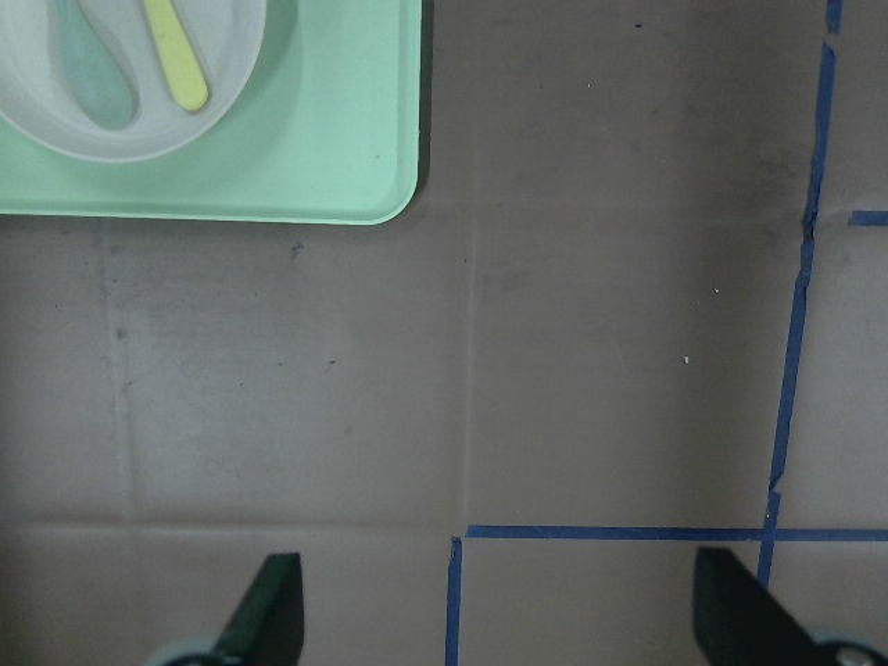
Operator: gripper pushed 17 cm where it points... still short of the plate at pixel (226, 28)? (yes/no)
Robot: Yes
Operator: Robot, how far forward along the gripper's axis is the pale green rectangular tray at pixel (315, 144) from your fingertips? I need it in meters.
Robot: Approximately 0.281 m
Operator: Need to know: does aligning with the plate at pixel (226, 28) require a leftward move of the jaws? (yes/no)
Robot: Yes
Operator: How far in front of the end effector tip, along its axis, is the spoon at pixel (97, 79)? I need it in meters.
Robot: Approximately 0.273 m
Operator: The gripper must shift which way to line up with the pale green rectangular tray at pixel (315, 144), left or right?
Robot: Left
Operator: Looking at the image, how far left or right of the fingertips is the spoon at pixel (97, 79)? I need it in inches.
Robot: Left: 9.4 in
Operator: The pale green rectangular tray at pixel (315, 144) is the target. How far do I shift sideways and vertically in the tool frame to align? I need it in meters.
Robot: Left: 0.101 m and up: 0.155 m
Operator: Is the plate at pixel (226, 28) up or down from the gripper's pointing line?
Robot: Up
